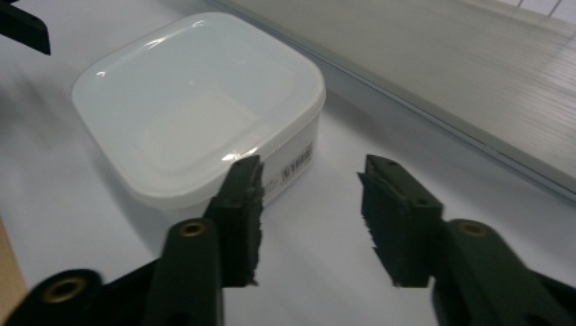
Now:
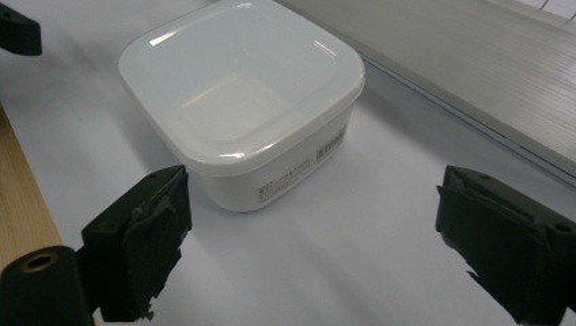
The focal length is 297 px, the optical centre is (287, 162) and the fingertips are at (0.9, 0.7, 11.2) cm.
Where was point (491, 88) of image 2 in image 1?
[466, 93]
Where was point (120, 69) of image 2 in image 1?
[74, 103]
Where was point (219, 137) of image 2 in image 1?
[177, 166]
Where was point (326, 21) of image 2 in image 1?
[299, 30]
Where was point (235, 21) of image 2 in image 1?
[194, 40]
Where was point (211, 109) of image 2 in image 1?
[170, 136]
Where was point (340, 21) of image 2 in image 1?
[313, 29]
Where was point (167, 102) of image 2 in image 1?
[123, 134]
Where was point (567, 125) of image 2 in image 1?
[546, 128]
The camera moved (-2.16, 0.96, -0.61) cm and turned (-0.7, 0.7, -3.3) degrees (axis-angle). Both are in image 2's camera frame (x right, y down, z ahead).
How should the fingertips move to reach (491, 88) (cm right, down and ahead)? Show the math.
In image 1: (466, 93)
Lens distortion: small
With the camera's turn undone = (466, 93) rotated by (0.7, -0.7, 3.3) degrees = (465, 100)
Shift in x = 465 - 491 = -26 px
Pixels from centre = 465 - 287 = 178 px
Depth = (focal length * move right - pixels from centre * move ahead) / shift = (297 * (-2.16) - 178 * (-0.61)) / (-26) = (-641.52 - (-108.58)) / (-26) = -532.94 / (-26) = 20.5 cm
Right of the camera: about 14.2 cm
Down from the camera: about -5.2 cm
Offset = (right, down, depth) - fingertips = (14.2, -5.2, 20.5) - (0.9, 0.7, 11.2) = (13.3, -5.9, 9.3) cm
Between the fingers? no
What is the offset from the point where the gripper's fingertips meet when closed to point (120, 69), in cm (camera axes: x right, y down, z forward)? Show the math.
In image 1: (74, 103)
Lens distortion: small
With the camera's turn undone = (74, 103) rotated by (0.7, -0.7, 3.3) degrees = (72, 86)
Shift in x = 72 - 120 = -48 px
Pixels from centre = 72 - 287 = -215 px
Depth = (focal length * move right - pixels from centre * move ahead) / shift = (297 * (-2.16) - (-215) * (-0.61)) / (-48) = (-641.52 - 131.15) / (-48) = -772.67 / (-48) = 16.1 cm
Right of the camera: about -9.2 cm
Down from the camera: about -5.1 cm
Offset = (right, down, depth) - fingertips = (-9.2, -5.1, 16.1) - (0.9, 0.7, 11.2) = (-10.1, -5.8, 4.9) cm
Between the fingers? no
